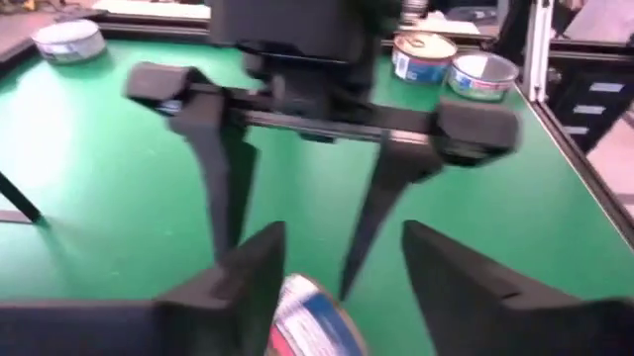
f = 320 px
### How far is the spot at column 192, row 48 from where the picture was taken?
512 mm

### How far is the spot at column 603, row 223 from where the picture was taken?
297 mm

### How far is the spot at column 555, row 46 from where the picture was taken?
527 mm

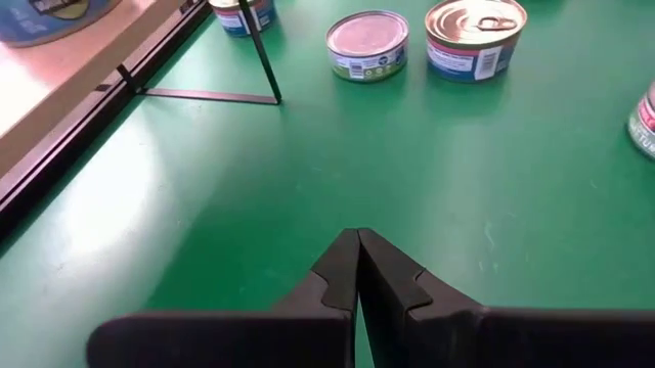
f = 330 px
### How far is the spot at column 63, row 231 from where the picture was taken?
298 mm

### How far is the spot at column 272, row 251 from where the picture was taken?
247 mm

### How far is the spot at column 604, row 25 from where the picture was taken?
331 mm

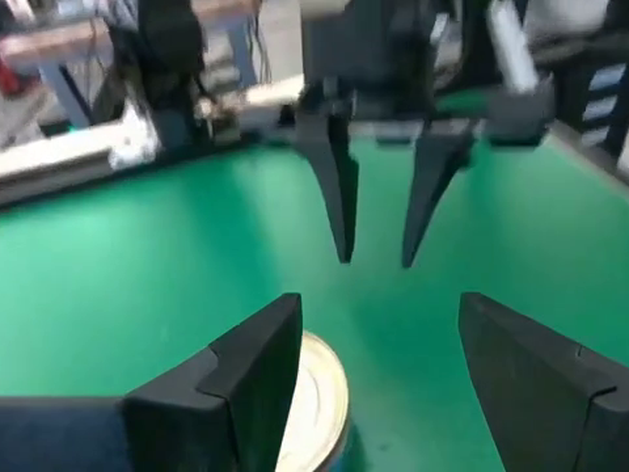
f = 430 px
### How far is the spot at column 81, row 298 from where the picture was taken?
355 mm

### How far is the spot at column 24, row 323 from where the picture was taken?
346 mm

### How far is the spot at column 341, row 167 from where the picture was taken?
257 mm

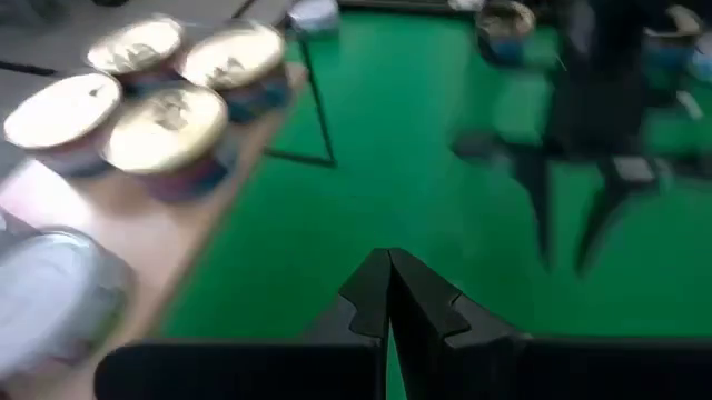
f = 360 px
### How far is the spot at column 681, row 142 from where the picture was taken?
421 mm

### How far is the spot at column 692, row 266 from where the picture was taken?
340 mm

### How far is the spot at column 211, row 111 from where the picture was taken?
254 mm

